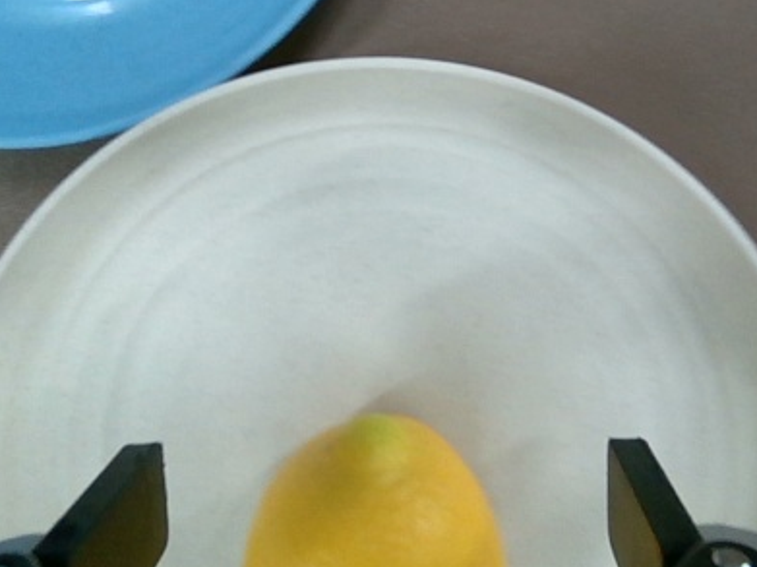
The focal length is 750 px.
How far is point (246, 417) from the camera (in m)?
0.207
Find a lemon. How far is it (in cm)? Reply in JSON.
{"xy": [378, 533], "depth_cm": 17.2}
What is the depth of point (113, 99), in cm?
18.5
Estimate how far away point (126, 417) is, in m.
0.203
